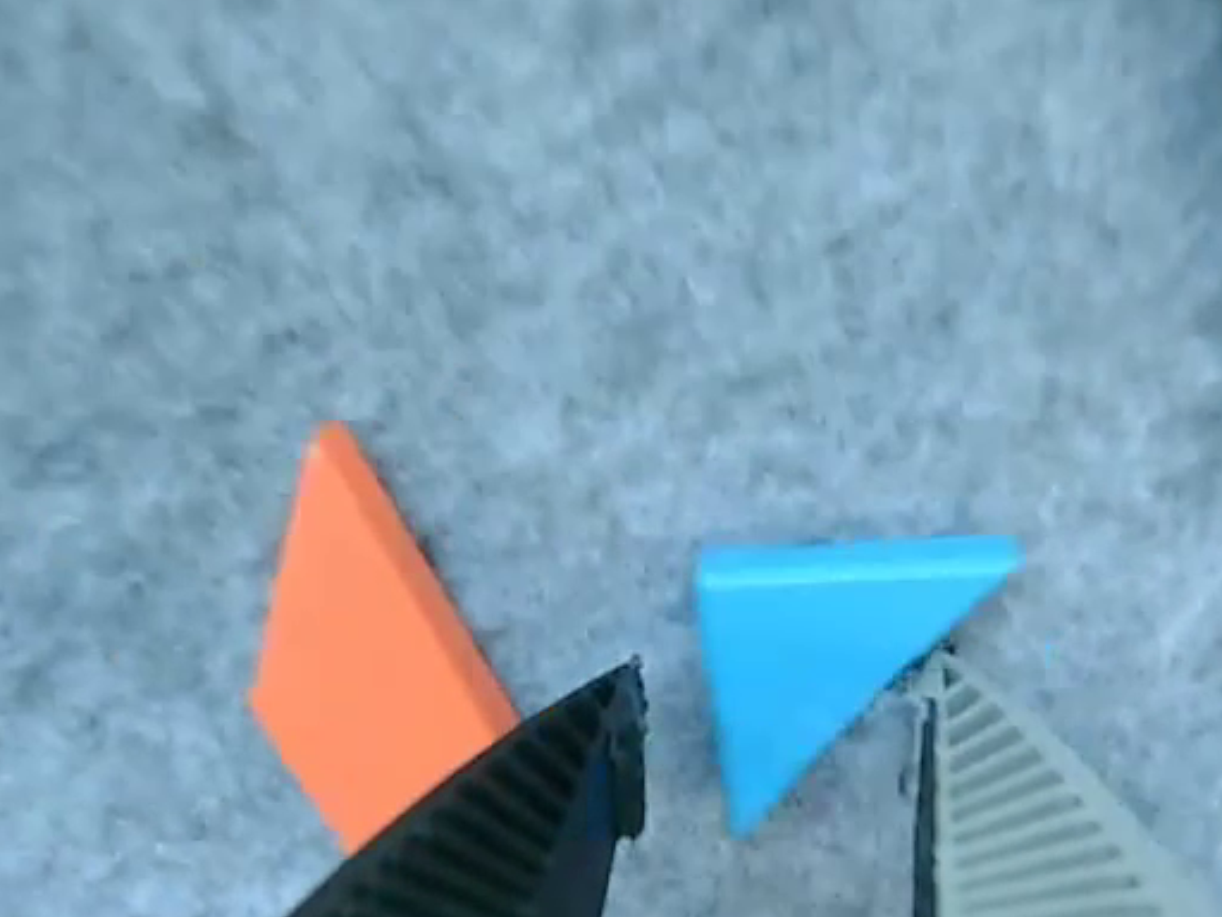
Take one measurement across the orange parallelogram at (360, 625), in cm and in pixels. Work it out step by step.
True size ≈ 2.5 cm
Edges: (251, 690), (438, 579)
Size in the image = √((438 - 251)² + (690 - 579)²) = 217 px
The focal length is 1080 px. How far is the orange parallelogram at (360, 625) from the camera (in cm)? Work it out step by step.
Depth = focal length · true size / size in the image = 1080 · 2.5 / 217 = 12.4 cm
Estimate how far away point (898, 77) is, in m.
0.103
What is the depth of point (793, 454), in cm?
11.7
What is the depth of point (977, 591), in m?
0.113
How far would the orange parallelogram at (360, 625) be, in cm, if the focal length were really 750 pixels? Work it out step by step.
Depth = focal length · true size / size in the image = 750 · 2.5 / 217 = 8.6 cm
